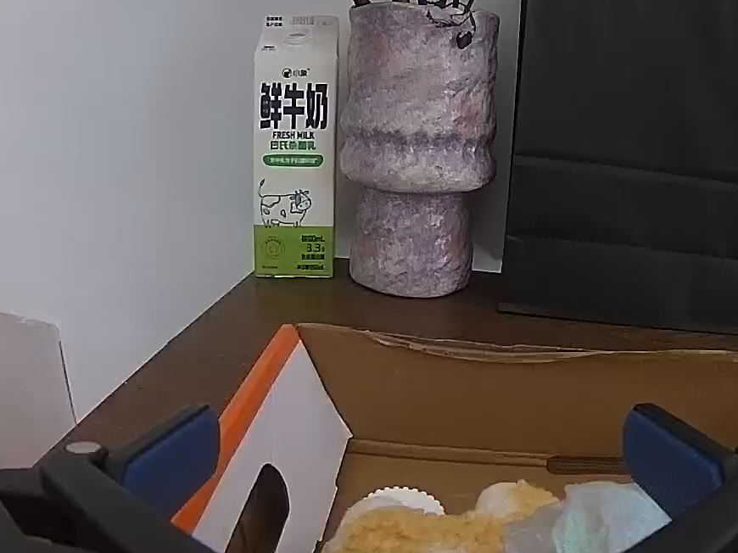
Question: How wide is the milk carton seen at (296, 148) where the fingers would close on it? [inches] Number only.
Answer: 2.8

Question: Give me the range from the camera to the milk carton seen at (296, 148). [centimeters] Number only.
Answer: 53.0

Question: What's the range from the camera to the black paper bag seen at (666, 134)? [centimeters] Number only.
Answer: 46.6

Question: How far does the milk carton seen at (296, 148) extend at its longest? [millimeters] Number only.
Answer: 233

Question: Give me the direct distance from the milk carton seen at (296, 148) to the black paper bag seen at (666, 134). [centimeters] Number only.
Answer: 30.6

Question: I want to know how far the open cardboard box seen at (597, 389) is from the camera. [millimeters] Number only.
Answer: 300

